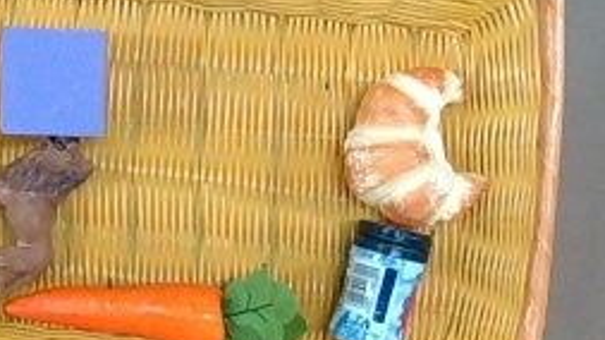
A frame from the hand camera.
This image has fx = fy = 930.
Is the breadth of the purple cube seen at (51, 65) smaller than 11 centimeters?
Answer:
yes
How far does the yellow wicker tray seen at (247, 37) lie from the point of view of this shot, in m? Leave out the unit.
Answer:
0.584
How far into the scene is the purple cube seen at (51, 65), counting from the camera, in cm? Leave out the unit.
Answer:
52.6
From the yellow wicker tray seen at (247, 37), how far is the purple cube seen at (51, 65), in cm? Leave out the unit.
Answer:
13.1
